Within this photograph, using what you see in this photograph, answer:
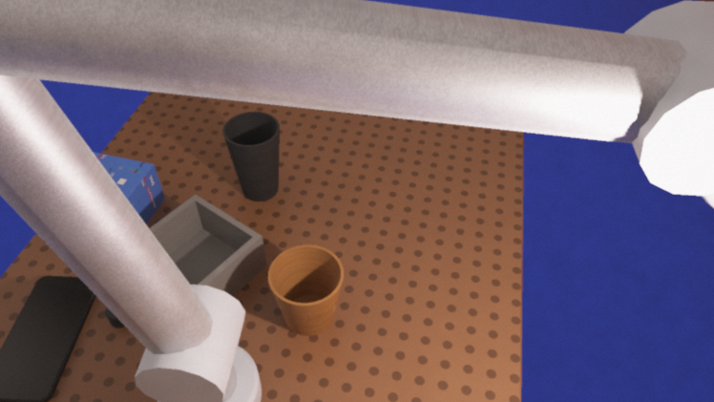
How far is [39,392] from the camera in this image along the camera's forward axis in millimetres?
567

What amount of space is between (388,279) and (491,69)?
1.439 feet

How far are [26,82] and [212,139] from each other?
1.858 ft

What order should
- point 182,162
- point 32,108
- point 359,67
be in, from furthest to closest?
point 182,162 → point 32,108 → point 359,67

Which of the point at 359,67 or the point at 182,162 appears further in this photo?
the point at 182,162

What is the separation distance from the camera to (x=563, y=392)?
59.97 inches

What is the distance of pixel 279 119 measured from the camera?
2.987 ft

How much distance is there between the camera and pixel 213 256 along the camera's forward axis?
70.4 cm

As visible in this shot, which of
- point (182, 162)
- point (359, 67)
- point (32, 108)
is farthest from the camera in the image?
point (182, 162)

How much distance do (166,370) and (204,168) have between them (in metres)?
0.429

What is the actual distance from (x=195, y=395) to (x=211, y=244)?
0.271 metres

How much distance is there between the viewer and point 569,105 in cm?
29.2

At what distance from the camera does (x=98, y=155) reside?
0.744 metres

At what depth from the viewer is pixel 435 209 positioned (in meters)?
0.774

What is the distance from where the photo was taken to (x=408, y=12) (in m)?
0.284

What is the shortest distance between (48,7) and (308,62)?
0.400 feet

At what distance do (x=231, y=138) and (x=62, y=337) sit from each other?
1.027 feet

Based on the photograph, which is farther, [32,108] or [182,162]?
[182,162]

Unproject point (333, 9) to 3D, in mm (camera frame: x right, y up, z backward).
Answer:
(-12, 94, -276)

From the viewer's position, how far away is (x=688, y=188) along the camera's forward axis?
0.320 meters

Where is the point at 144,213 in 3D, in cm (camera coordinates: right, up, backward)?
(-28.2, -1.6, -73.4)

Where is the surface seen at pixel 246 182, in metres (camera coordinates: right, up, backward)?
(-0.149, 0.024, -0.750)
